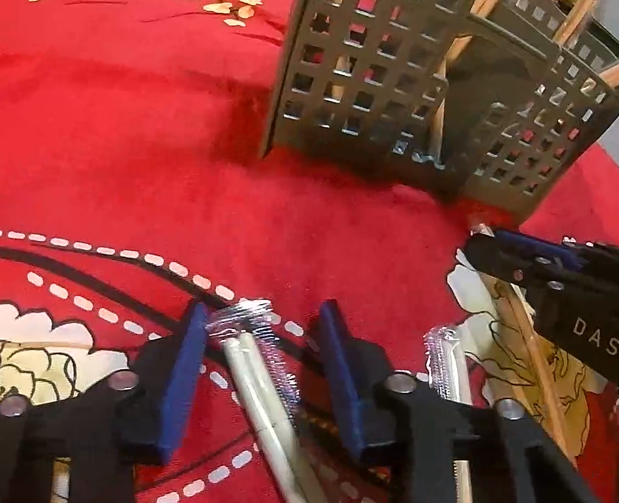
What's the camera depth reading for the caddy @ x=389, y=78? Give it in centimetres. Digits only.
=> 14.5
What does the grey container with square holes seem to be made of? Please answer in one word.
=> Plastic
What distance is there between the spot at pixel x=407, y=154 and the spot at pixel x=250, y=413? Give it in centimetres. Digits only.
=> 13.9
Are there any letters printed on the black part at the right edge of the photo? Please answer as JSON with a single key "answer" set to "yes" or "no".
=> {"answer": "yes"}
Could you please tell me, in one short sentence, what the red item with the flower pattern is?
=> It is a red cloth with a floral pattern.
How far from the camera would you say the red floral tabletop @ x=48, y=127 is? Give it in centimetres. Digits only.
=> 13.4
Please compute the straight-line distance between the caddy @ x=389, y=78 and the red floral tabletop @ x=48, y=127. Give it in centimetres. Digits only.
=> 15.5
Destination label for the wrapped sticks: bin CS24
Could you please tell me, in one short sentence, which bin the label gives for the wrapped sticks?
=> The label gives bin CS24.
